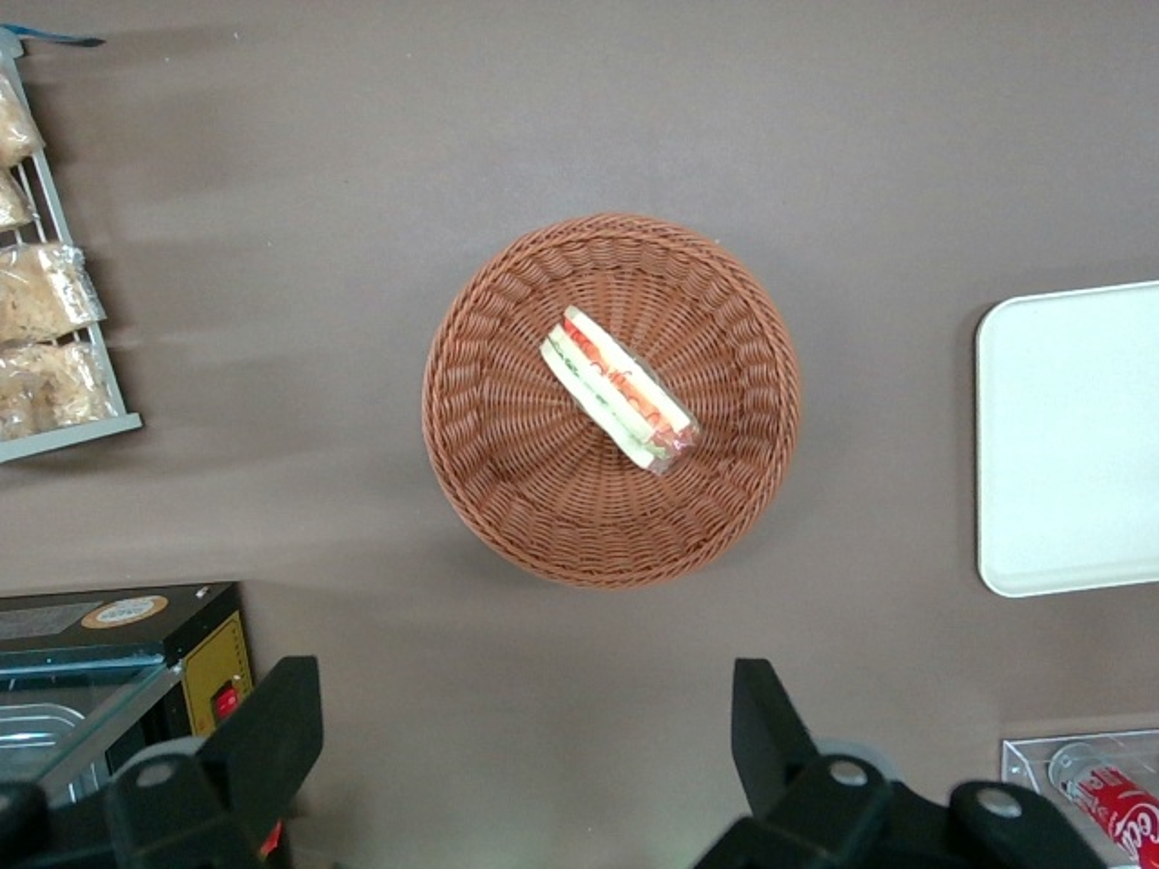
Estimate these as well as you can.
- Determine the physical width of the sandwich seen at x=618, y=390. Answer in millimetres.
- 51 millimetres
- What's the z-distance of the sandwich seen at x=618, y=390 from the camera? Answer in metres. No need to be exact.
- 0.50 metres
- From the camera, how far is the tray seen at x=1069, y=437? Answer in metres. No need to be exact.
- 0.60 metres
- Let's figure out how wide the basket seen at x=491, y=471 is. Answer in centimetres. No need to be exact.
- 29 centimetres
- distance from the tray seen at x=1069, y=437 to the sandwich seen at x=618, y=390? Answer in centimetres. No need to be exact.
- 41 centimetres
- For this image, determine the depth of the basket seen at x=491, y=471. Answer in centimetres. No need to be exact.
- 59 centimetres
